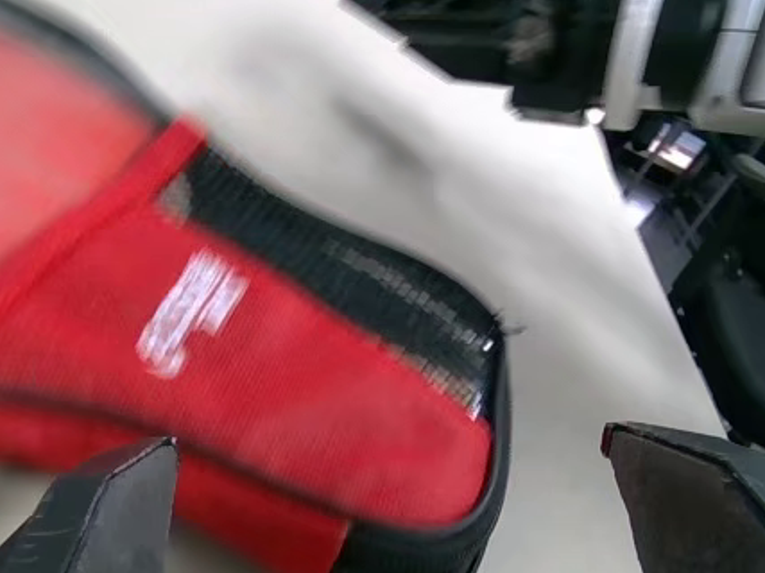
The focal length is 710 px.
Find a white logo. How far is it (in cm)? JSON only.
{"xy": [208, 287], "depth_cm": 16.8}
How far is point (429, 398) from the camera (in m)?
0.175
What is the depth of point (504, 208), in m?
0.340
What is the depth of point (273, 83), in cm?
32.6
